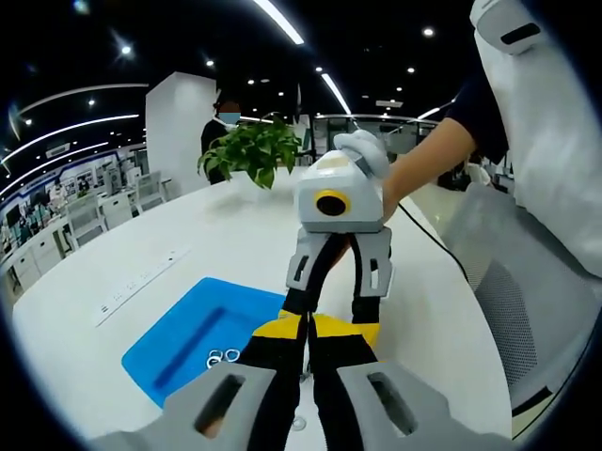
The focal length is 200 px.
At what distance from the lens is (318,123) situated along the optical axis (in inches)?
203.81

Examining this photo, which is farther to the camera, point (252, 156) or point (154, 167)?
point (154, 167)

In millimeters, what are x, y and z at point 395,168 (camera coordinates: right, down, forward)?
(113, -72, 222)

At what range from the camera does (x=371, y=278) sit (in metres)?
0.15

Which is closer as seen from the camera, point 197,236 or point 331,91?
point 197,236

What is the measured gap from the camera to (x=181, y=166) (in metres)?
2.60

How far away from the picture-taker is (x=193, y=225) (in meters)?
0.56

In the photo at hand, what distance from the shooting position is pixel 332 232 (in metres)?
0.19

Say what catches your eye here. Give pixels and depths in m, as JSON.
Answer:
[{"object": "potted plant", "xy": [252, 151], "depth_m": 0.633}]

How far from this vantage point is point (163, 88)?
2.10 m

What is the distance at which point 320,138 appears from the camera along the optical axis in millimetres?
5350

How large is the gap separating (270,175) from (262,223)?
20.8 centimetres

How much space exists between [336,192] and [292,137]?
2.113 ft

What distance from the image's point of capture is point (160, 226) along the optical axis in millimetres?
557

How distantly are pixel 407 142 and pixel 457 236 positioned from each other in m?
5.80

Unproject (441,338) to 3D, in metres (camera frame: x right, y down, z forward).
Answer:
(0.167, 0.138, 0.170)

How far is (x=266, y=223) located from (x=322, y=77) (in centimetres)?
448.8

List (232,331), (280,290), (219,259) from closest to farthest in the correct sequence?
1. (232,331)
2. (280,290)
3. (219,259)
